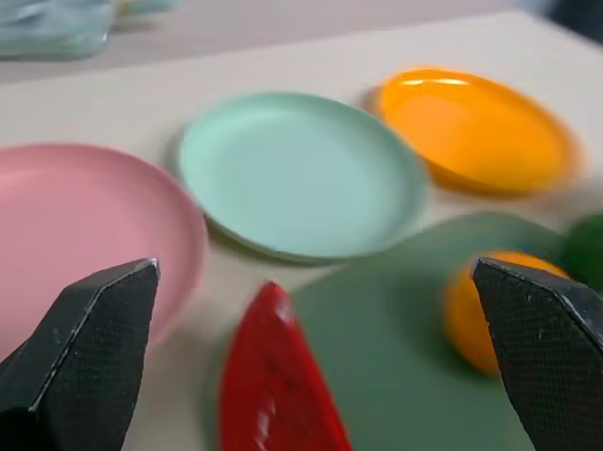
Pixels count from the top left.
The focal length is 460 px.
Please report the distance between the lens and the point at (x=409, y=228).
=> 32.1 cm
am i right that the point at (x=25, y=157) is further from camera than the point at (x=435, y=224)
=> no
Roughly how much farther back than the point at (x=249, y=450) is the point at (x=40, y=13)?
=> 27.4 cm
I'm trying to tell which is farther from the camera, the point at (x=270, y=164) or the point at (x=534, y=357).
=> the point at (x=270, y=164)
